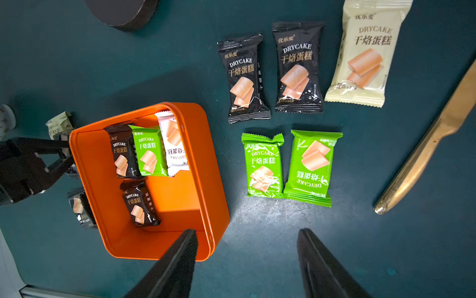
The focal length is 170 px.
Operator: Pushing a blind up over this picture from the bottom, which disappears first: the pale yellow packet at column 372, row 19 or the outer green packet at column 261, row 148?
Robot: the outer green packet
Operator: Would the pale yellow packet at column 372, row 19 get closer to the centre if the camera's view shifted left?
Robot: no
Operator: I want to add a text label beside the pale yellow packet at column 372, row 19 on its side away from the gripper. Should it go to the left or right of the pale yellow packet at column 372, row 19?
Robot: right
